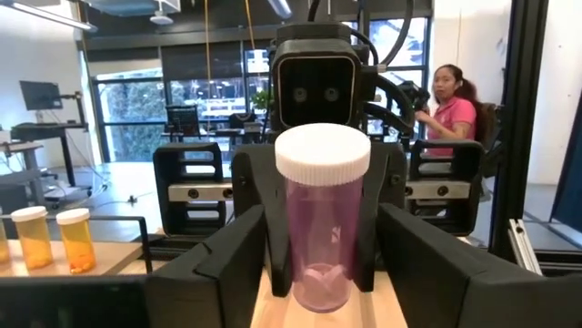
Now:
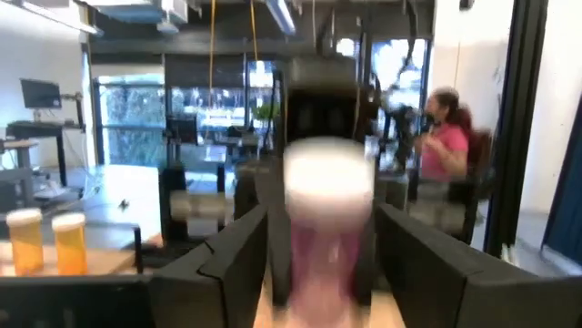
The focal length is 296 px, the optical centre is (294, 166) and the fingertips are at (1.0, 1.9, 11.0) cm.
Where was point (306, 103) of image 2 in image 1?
[298, 75]
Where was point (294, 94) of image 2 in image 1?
[285, 67]
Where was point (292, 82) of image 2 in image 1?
[283, 54]
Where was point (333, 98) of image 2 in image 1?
[327, 68]
